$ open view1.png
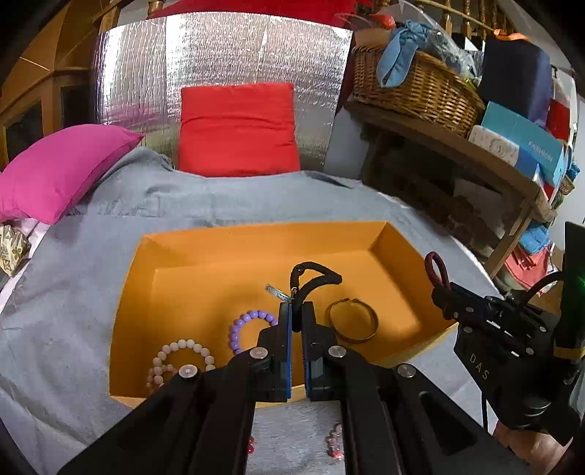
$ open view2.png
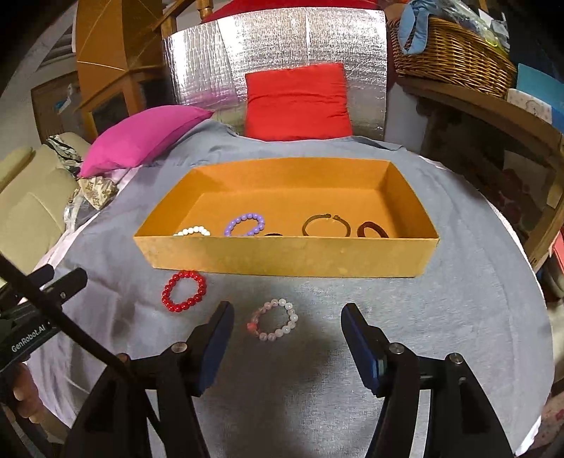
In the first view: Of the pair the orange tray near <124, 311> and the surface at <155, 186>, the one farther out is the surface at <155, 186>.
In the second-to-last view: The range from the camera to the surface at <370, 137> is 93.8 cm.
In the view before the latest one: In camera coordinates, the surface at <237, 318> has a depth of 23.8 cm.
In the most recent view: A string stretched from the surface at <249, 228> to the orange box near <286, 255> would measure 10.5 cm.
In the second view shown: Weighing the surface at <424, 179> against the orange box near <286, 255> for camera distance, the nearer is the orange box near <286, 255>.
